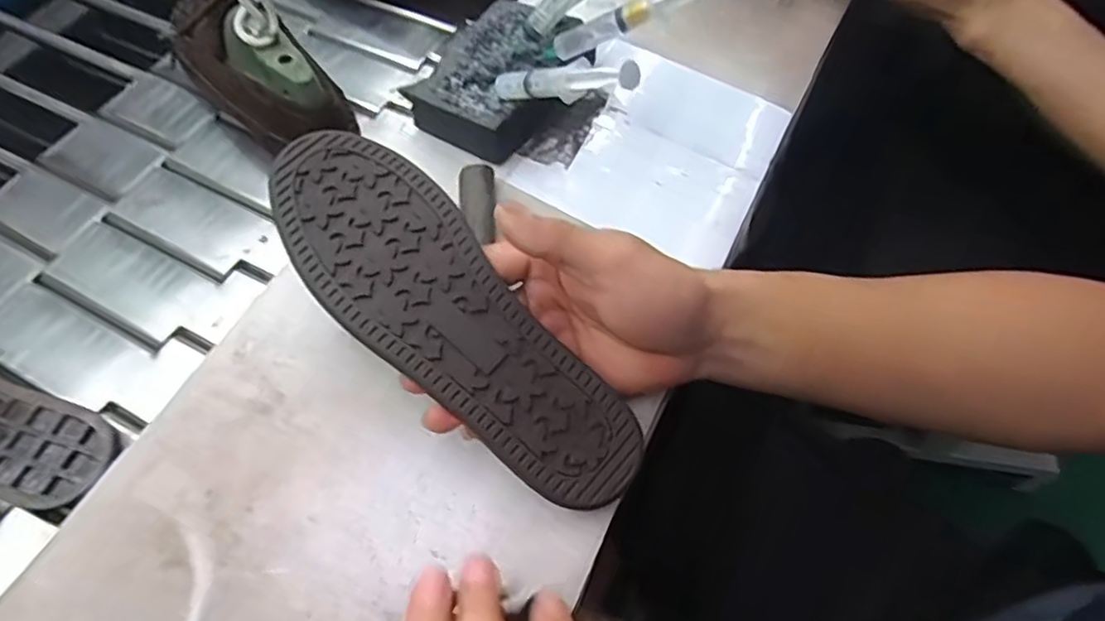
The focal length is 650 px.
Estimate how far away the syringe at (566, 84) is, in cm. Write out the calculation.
Edges: (493, 91), (641, 77)
Real span ≈ 9.0 cm
Apparent span = √((641 − 493)² + (91 − 77)²) = 149 px
Depth = focal length × real span ÷ apparent span = 650 × 9.0 ÷ 149 = 39.3 cm
